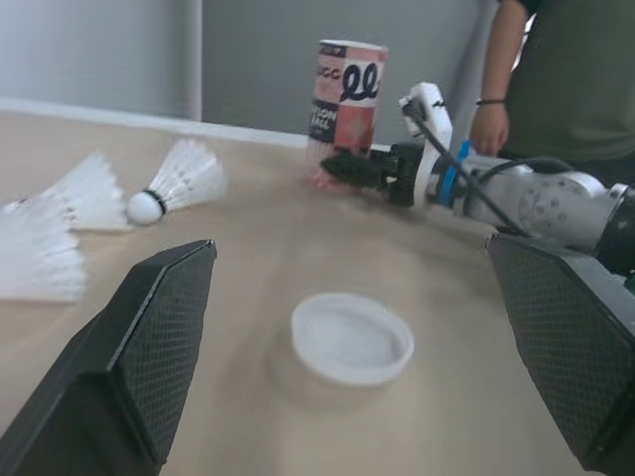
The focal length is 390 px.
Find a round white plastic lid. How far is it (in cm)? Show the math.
Pixel: (349, 339)
Edge pixels: (293, 339), (413, 339)
Size in the image = 413 − 293 = 120 px
True size ≈ 6.9 cm
Depth = focal length × true size ÷ size in the image = 390 × 6.9 ÷ 120 = 22.4 cm
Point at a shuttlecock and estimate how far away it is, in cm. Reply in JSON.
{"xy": [190, 178], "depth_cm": 32.2}
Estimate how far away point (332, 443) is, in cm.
16.5
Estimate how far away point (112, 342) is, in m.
0.058
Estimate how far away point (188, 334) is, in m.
0.078
